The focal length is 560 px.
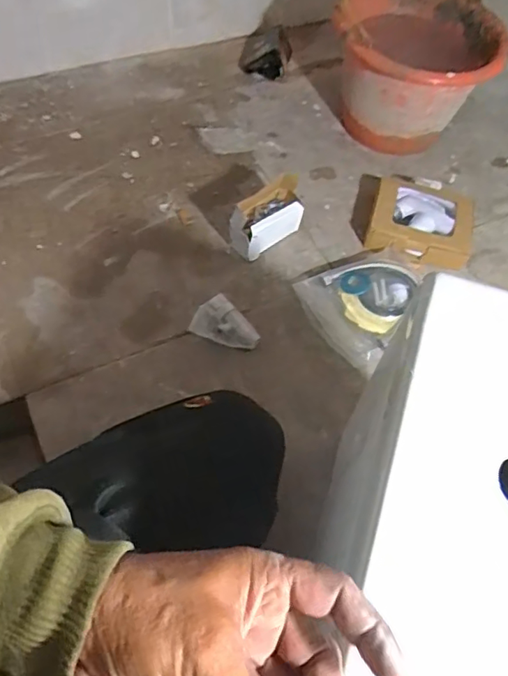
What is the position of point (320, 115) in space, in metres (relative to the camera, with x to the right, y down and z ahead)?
(0.128, -0.429, 1.101)

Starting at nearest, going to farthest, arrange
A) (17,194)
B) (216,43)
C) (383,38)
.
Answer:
(17,194) → (383,38) → (216,43)

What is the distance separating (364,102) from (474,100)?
33.9 centimetres

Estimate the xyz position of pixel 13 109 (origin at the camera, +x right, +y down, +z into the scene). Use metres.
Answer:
(-0.449, -0.427, 1.047)

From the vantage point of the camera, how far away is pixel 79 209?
3.108ft

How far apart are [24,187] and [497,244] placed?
807 millimetres

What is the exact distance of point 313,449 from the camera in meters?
0.76

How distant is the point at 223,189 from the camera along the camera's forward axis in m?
0.98

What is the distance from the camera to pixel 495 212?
100.5 centimetres

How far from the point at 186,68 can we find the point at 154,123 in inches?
6.74

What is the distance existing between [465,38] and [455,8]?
54mm

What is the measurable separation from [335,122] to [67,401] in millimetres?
726

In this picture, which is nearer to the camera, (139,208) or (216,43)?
(139,208)

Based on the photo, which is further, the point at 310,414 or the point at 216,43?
the point at 216,43

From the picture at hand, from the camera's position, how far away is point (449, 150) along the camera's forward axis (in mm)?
1076

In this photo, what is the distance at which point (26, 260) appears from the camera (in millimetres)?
866

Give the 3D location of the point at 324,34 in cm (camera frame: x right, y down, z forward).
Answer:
(14.9, -64.1, 121.0)

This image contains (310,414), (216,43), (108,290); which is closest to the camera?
(310,414)

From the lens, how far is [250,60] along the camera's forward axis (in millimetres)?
1144

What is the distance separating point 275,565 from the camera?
279 mm

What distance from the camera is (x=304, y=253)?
91.7 centimetres

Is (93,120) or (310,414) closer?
(310,414)

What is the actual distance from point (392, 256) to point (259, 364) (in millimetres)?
292
